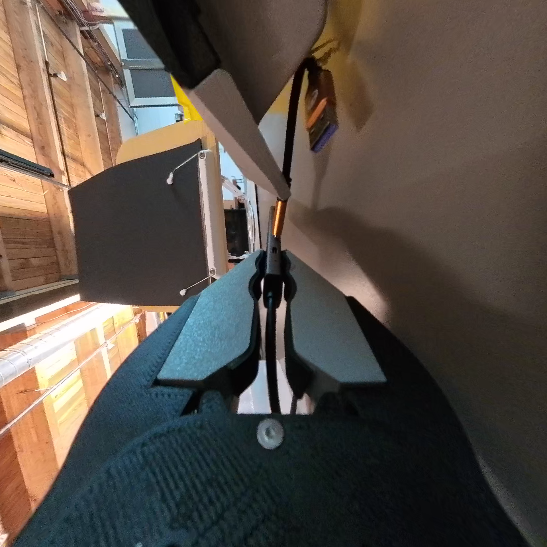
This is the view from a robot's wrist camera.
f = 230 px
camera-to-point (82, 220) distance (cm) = 56
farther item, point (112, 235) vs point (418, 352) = point (112, 235)
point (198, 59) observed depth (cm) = 7
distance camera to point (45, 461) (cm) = 275
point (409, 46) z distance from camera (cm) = 7
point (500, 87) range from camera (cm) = 5
